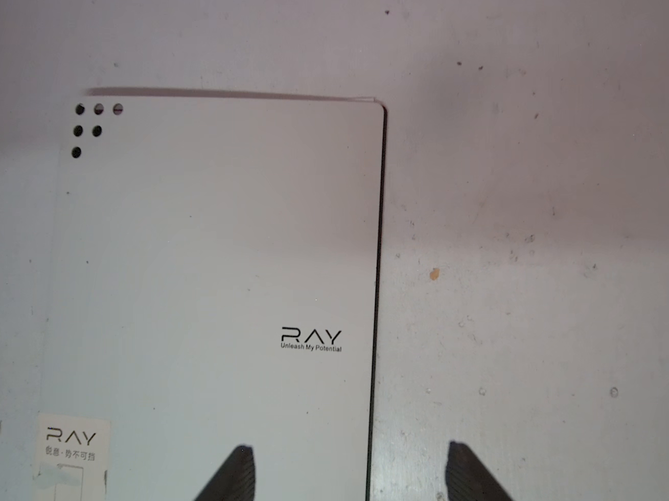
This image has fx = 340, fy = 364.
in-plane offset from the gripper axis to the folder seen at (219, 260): 9.1 centimetres left and 2.1 centimetres down
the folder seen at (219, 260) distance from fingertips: 19.1 centimetres
